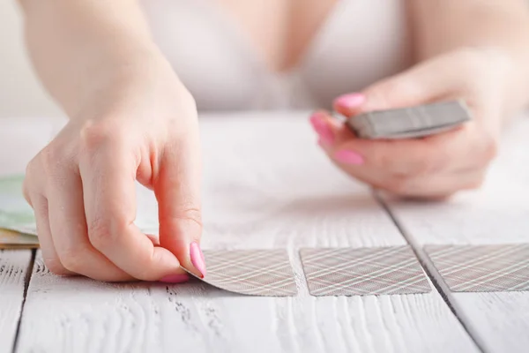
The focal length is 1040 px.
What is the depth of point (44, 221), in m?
0.501
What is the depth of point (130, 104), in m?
0.510
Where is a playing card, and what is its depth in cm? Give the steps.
Location: (362, 271)
Endpoints: (303, 269), (423, 274)
Apparent span = √((423 - 303)² + (274 - 269)²) = 120 px
Real span ≈ 5.9 cm
Distance from the camera = focal length × real span / apparent span = 1040 × 5.9 / 120 = 51.1 cm
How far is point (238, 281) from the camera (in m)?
0.496
